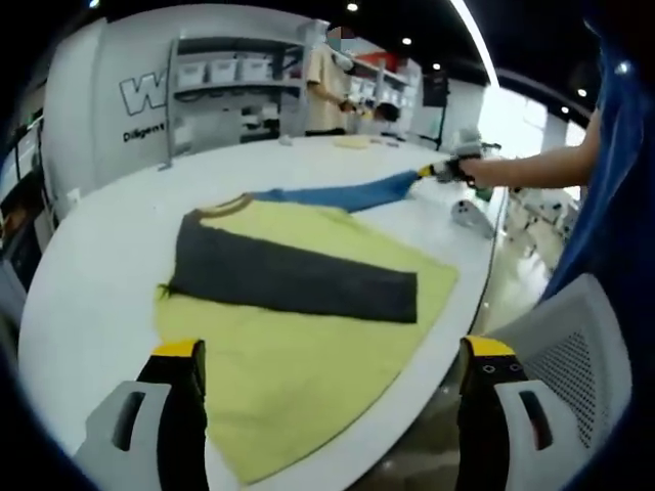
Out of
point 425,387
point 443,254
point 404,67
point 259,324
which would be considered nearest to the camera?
point 425,387

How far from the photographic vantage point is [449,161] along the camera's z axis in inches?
16.59

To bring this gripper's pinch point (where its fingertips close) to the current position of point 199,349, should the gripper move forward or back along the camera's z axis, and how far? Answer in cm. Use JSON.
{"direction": "back", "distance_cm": 3.5}

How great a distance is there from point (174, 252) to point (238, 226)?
124 millimetres

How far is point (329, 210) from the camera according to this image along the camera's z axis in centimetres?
41.6

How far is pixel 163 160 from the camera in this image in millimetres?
1832

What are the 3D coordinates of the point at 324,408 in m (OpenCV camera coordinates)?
(-0.006, 0.138, 0.147)

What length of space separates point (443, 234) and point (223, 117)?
6.441 feet

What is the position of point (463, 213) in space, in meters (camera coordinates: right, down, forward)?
(0.313, -0.078, 0.451)

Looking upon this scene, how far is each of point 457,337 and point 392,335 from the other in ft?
0.283

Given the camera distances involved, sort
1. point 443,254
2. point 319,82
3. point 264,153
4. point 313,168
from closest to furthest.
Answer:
1. point 443,254
2. point 313,168
3. point 264,153
4. point 319,82

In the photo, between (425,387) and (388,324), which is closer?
(425,387)

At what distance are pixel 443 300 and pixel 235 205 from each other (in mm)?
410

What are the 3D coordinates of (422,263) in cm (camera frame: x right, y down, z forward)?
(14.0, 2.7, 32.0)

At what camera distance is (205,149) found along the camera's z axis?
1.584m

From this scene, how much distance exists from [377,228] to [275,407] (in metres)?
0.329

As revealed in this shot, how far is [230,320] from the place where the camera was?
0.208 metres

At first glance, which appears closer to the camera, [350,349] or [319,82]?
[350,349]

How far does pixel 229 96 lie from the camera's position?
2.025m

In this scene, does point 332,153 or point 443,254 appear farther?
point 332,153

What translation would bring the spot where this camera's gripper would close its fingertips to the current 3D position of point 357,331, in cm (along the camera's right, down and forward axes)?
(2.9, 4.0, 9.2)

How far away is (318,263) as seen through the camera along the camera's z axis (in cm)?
29.9

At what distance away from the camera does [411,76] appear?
11.300 ft

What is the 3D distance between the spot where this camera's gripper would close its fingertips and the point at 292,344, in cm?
9.4

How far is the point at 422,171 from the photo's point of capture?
496 millimetres

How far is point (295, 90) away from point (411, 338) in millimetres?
3299

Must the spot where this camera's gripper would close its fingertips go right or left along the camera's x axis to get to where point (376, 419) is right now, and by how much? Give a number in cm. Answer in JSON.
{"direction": "right", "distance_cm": 4.0}
